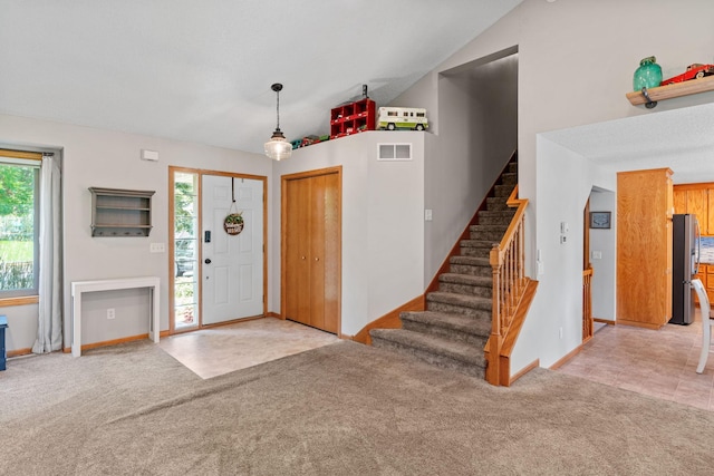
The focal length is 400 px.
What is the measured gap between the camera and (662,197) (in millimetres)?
5461

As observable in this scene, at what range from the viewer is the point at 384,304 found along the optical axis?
4.47 metres

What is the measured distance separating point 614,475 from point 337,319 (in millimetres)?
3153

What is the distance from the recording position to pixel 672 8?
2.84 meters

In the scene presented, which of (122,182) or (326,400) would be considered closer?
(326,400)

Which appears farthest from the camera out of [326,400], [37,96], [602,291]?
[602,291]

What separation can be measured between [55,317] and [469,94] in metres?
5.36

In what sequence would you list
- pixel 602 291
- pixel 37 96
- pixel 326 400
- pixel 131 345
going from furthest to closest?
pixel 602 291 > pixel 131 345 > pixel 37 96 > pixel 326 400

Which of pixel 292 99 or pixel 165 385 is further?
pixel 292 99

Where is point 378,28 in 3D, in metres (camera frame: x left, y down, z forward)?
(-0.20, -1.95, 3.71)

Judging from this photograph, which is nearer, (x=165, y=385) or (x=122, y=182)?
(x=165, y=385)

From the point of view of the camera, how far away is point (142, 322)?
4.66 m

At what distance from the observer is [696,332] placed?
536 cm

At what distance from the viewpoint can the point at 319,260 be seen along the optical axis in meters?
5.10

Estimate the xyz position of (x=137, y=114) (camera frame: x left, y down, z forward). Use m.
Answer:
(2.31, -1.30, 4.19)

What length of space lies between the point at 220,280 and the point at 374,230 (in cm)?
228

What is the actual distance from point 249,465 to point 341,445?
54 cm

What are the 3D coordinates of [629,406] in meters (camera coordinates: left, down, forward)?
(-2.01, 1.24, 2.93)

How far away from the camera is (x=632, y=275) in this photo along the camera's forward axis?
18.8ft

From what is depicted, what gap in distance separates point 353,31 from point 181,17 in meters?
1.46

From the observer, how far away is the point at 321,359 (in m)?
3.93

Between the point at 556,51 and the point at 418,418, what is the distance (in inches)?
127

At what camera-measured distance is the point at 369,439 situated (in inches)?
97.0
